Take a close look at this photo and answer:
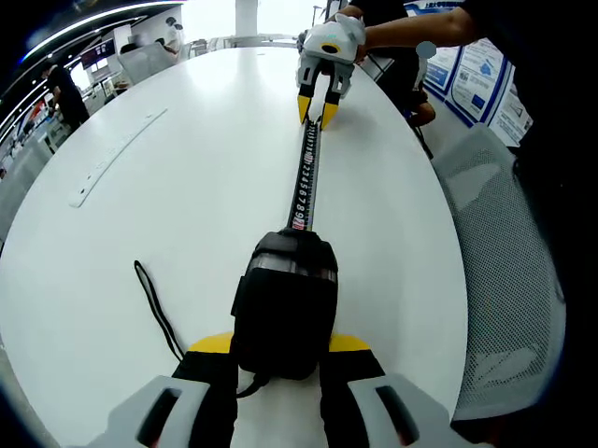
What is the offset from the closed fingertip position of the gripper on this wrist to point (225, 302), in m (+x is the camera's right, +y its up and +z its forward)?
(-0.056, 0.003, 0.037)

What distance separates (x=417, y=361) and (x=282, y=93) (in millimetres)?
527

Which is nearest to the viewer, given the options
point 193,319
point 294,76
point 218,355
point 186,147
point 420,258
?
point 218,355

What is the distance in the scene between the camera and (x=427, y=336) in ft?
0.475

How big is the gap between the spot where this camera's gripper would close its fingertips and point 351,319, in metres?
0.065

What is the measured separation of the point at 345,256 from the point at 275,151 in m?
0.166

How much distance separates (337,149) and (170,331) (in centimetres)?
30.1

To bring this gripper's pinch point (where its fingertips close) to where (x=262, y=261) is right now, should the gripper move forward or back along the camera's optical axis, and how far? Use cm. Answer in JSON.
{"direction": "back", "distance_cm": 3.4}

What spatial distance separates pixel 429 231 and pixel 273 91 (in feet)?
1.415

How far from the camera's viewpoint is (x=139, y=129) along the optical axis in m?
0.289

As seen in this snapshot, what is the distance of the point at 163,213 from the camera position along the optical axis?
19.0cm

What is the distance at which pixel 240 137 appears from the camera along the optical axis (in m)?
0.264

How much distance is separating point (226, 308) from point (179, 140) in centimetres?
27.1

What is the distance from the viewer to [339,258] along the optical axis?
18.1 cm

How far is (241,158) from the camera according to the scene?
0.785 feet

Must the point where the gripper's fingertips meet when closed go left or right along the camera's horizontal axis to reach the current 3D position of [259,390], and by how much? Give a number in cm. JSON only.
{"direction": "left", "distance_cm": 2.6}

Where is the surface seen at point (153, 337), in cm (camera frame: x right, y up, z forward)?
(-11.9, -8.9, 12.8)

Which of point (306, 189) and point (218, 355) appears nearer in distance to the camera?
point (218, 355)

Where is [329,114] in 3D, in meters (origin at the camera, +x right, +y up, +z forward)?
(0.064, 0.191, 0.263)

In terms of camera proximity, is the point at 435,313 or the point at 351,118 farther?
the point at 351,118

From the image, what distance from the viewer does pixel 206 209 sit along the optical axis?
196 mm

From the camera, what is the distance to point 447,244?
201 millimetres

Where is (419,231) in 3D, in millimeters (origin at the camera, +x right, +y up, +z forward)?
(161, 6, 206)

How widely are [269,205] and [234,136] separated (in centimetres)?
14.7

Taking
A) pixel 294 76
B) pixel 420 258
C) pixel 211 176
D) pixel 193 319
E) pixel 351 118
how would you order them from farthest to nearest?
pixel 294 76
pixel 351 118
pixel 211 176
pixel 420 258
pixel 193 319

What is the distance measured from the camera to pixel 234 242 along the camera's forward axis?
18.0 cm
